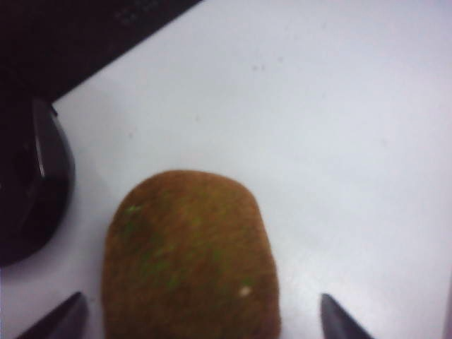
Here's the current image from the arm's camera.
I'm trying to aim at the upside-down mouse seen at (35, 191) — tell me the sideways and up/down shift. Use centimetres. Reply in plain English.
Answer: Depth aside, aligning with the upside-down mouse seen at (35, 191) needs a move of 5.6 centimeters to the left and 2.1 centimeters up.
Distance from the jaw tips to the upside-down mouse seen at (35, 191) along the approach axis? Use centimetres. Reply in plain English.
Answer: To be level with the upside-down mouse seen at (35, 191), the gripper must still advance 2.4 centimeters.
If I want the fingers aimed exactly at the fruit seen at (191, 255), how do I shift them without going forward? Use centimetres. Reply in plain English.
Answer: To line the gripper up with the fruit seen at (191, 255), it should move 0.2 centimeters to the left and 1.6 centimeters up.
